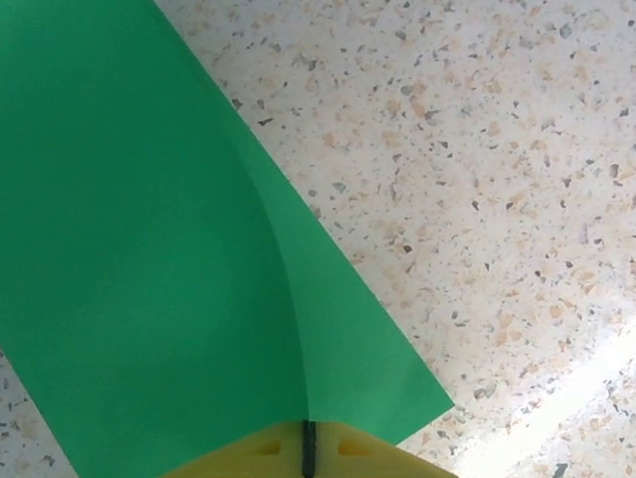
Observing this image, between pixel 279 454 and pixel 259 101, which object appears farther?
pixel 259 101

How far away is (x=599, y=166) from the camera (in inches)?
5.45

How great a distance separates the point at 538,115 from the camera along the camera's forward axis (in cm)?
14.1

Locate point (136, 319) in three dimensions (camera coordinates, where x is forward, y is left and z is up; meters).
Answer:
(0.144, 0.053, -0.024)

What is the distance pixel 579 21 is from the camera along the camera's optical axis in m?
0.142

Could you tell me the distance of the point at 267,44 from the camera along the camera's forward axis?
5.85 inches

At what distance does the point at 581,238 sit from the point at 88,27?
0.507 feet

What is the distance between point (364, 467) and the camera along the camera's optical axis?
0.231 feet

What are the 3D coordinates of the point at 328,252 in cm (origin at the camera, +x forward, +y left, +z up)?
(14.2, -0.3, -0.4)

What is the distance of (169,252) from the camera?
145 millimetres

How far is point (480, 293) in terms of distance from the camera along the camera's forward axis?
138 millimetres

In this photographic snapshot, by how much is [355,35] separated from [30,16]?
0.098 metres

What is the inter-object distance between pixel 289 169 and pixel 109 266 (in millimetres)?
60

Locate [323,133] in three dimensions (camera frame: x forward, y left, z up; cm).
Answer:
(14.5, -0.1, 3.0)

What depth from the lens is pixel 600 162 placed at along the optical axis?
0.139 metres

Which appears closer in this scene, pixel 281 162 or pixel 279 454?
pixel 279 454

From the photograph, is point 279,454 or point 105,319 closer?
point 279,454

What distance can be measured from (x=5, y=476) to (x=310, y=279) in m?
0.110

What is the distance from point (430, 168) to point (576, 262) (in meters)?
0.047

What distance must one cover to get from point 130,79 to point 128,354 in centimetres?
8.1

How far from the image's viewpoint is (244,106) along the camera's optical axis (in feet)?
0.484
